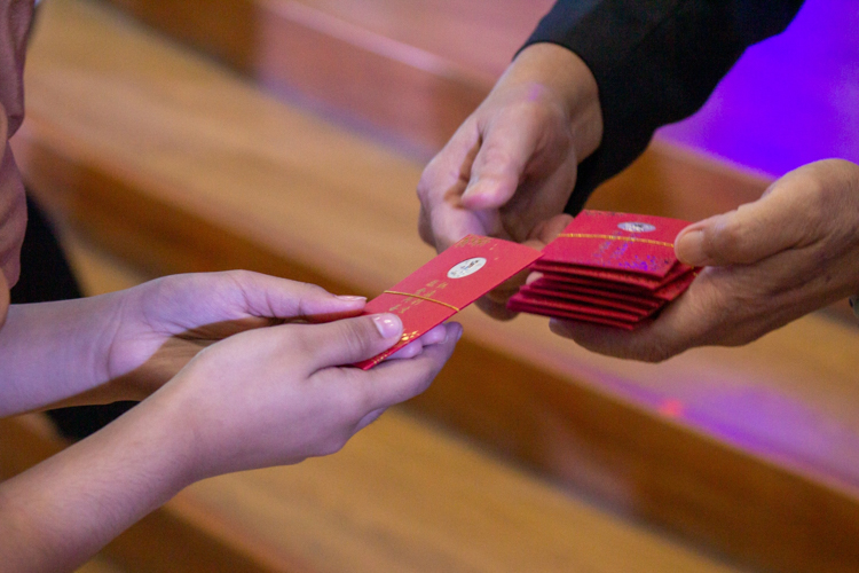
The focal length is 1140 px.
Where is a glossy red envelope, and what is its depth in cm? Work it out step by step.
Pixel: (449, 285)
Opposite edges: (357, 363), (518, 244)
Apparent span = sqrt((518 - 357)^2 + (363 - 244)^2) = 200 px
Physical span: about 9.5 cm
Distance from the camera = focal length * physical span / apparent span = 1140 * 9.5 / 200 = 54.1 cm
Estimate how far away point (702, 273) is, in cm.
60.8
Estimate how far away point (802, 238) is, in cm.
56.5
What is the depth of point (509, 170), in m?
0.606
